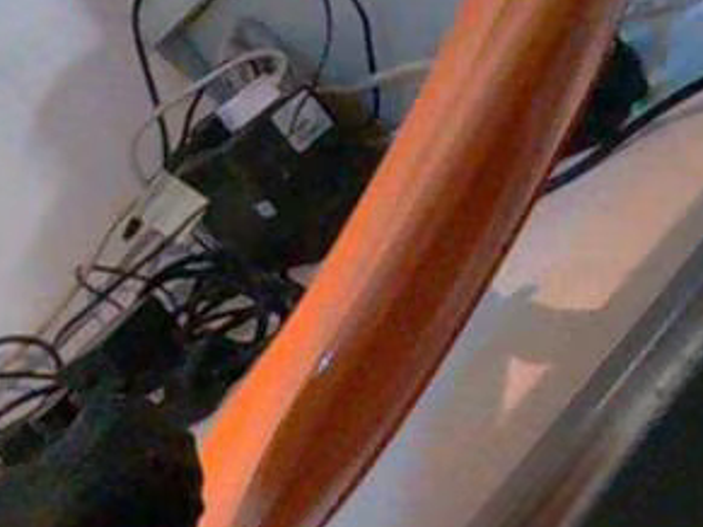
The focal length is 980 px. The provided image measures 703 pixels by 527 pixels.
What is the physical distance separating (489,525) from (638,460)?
0.165 ft

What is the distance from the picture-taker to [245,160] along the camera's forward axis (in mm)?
728

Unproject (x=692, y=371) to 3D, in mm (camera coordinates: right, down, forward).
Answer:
(109, 34, 299)

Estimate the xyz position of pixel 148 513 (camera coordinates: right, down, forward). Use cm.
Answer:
(-1.7, 2.1, 8.3)

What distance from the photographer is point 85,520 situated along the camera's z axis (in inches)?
2.97

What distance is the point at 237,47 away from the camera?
2.814 feet

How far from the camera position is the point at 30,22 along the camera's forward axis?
34.37 inches

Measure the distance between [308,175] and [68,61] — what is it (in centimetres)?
27.8

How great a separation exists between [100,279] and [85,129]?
0.132m

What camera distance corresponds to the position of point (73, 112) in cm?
88.7

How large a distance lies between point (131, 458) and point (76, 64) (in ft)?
2.790

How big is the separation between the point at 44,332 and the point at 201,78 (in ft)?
0.833

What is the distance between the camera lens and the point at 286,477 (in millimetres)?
140

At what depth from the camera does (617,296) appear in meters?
0.364

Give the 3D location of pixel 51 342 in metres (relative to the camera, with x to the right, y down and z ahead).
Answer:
(-0.254, 0.069, 0.849)

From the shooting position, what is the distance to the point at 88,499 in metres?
0.077

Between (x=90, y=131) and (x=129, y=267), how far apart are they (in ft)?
0.430

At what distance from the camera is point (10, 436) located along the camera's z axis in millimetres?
701
